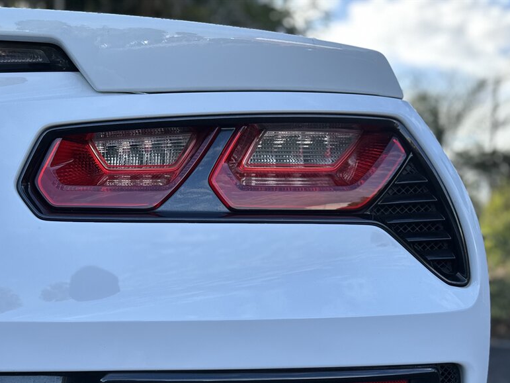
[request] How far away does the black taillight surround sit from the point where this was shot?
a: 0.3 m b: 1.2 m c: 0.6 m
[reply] b
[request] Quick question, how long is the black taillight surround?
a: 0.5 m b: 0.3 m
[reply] a
